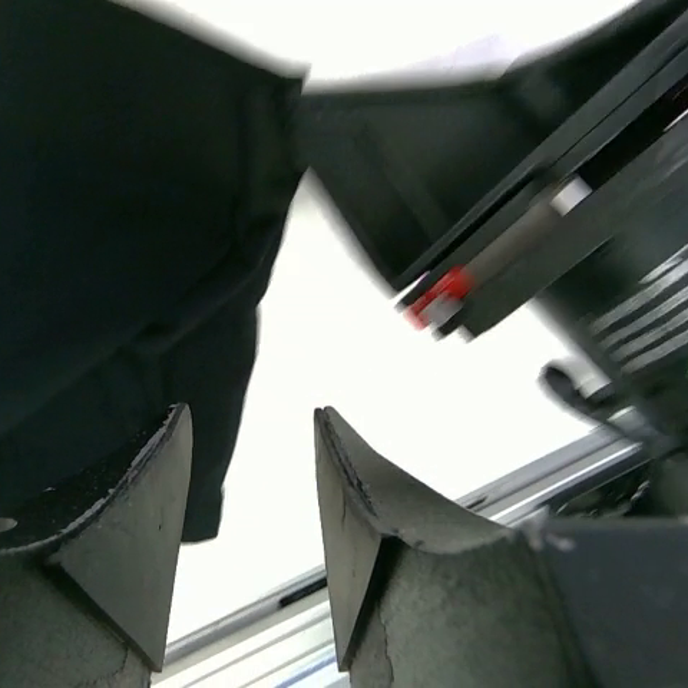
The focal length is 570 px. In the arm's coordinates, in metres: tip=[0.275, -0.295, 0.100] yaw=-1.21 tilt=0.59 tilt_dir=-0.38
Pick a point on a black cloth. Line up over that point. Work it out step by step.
Black cloth: at (52, 211)
Going straight down, the gripper lands at: (181, 314)
Gap right in the picture ≈ -0.039 m
Gap up in the picture ≈ 0.041 m
Picture right, in the arm's axes = (cos(yaw), sin(yaw)) = (cos(-1.21), sin(-1.21)) = (0.353, -0.936)
Picture up, in the arm's axes = (-sin(yaw), cos(yaw)) = (0.936, 0.353)
Move = gap right · picture right + gap up · picture up = -0.039 · (0.353, -0.936) + 0.041 · (0.936, 0.353) = (0.025, 0.051) m
Target = tip + move = (0.275, -0.295) + (0.025, 0.051) = (0.300, -0.244) m
Distance to move = √(0.025² + 0.051²) = 0.057 m
Lined up already (within 0.02 m)? 0.057 ≥ 0.02, so no
